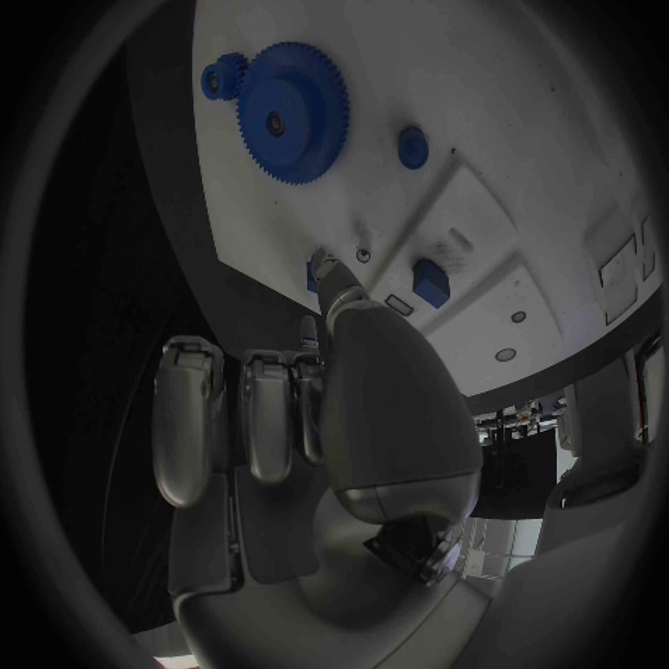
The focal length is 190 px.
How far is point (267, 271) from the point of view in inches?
7.45

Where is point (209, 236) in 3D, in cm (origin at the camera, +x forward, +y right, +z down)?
(17.7, -14.3, -9.0)

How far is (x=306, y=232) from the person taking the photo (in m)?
0.137

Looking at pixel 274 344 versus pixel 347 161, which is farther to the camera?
pixel 274 344

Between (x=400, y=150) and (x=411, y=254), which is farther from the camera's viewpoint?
(x=411, y=254)

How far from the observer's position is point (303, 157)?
0.079 metres

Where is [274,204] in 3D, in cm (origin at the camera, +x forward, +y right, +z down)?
(12.5, -4.5, -7.9)

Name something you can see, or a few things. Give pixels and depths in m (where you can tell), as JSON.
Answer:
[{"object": "small blue gear", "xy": [222, 80]}, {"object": "big blue gear", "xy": [291, 112]}, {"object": "blue knob", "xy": [413, 146], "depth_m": 0.064}]

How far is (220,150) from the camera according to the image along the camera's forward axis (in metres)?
0.098

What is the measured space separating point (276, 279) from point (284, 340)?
0.135 metres

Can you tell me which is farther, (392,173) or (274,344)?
(274,344)

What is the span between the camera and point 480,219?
81 millimetres

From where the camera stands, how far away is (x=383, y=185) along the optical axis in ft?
0.308

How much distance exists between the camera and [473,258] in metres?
0.100

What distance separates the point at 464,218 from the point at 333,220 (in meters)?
0.085

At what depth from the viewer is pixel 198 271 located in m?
0.244

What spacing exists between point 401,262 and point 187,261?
0.990 ft

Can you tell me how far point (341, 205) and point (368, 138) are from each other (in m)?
0.040
